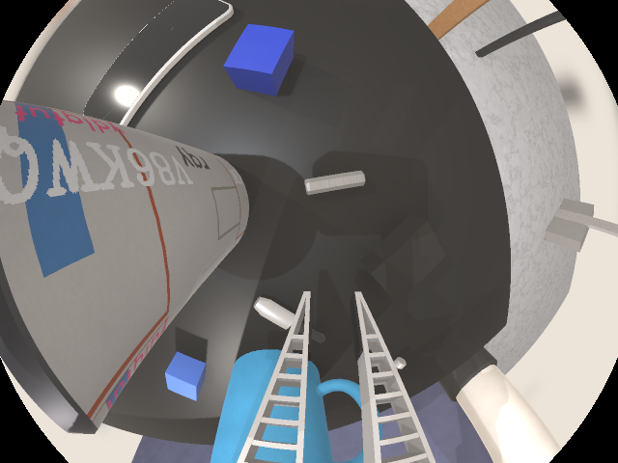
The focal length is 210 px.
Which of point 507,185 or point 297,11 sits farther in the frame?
point 507,185

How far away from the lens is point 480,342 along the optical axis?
0.173 meters

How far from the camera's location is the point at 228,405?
95mm

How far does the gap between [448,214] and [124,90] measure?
0.849 feet

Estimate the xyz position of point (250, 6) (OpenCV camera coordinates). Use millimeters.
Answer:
(-43, -167, 83)

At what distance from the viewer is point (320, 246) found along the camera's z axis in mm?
127

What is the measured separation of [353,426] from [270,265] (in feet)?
1.554

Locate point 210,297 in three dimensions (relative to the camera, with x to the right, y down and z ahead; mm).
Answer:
(-69, 46, 129)

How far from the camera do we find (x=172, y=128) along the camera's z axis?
102 mm

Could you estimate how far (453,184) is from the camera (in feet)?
0.407

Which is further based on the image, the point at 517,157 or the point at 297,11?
the point at 517,157

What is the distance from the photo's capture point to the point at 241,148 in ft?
0.361

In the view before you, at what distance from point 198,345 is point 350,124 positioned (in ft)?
0.657

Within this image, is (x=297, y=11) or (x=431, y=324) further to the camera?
(x=431, y=324)

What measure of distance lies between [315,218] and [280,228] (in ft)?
0.070

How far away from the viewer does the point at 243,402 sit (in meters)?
0.094

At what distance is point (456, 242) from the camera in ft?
0.442
